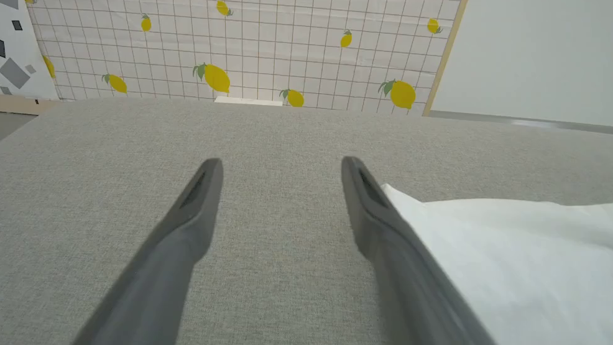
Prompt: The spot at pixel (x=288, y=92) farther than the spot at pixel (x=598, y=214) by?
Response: 67.0 cm

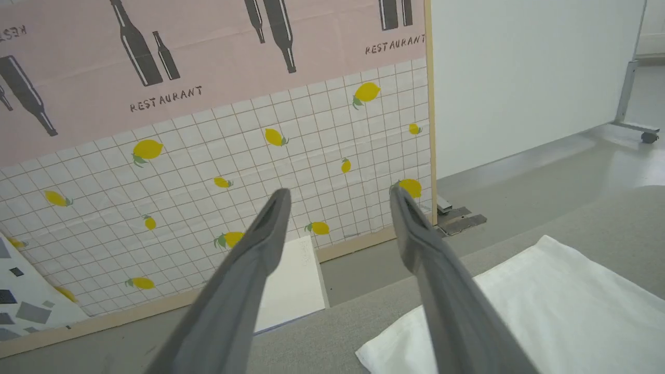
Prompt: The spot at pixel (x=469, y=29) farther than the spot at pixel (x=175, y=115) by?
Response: 25.8 cm

